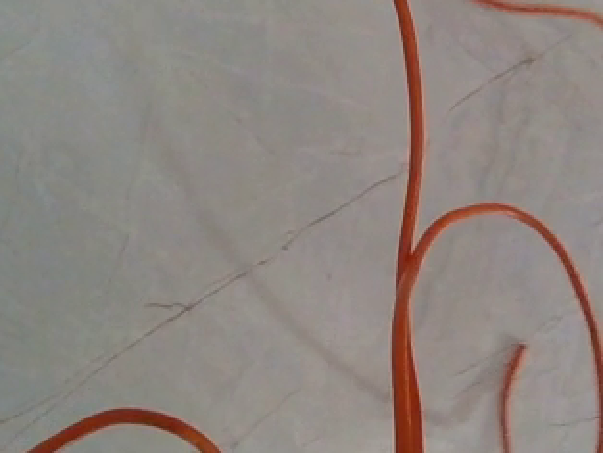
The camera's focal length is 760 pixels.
Query: Which object, the surface at column 498, row 248 or the surface at column 177, row 400, has more distance to the camera?
Result: surface at column 498, row 248
Query: nearer the camera? the surface at column 0, row 114 or the surface at column 448, row 315
Result: surface at column 0, row 114
Query: Identify the one closer to the camera: the surface at column 396, row 194 or the surface at column 66, row 283.
Result: surface at column 66, row 283
Query: how far is the surface at column 177, row 400 from the surface at column 24, row 327 in real life
In mm, please.
Result: 31
Query: Report the depth value at the surface at column 24, row 327. In mm, please.
Result: 138
